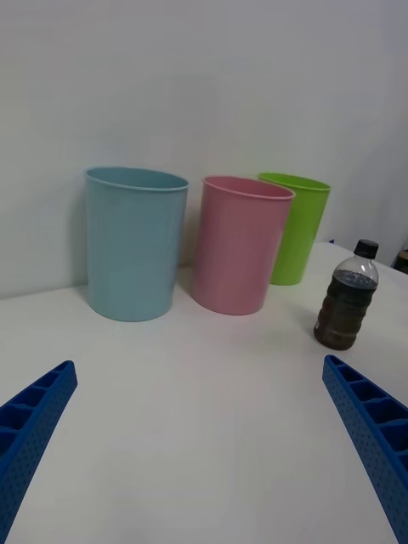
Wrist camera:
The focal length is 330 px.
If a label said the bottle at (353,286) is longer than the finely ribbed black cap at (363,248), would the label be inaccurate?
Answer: no
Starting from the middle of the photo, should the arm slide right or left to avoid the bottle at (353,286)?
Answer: left
